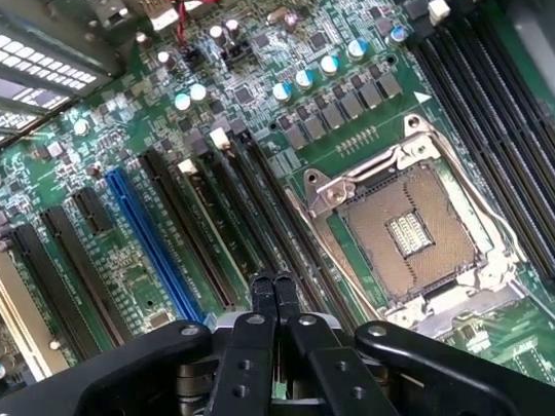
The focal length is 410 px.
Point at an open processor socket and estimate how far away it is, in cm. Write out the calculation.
Pixel: (411, 236)
Endpoints: (364, 162), (467, 311)
Size in pixels = sqrt((467 - 364)**2 + (311 - 162)**2) = 181 px
True size ~ 8.4 cm
Depth = focal length * true size / size in pixels = 410 * 8.4 / 181 = 19.0 cm
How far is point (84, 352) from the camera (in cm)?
21.0
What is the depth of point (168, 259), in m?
0.205
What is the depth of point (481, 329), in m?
0.198
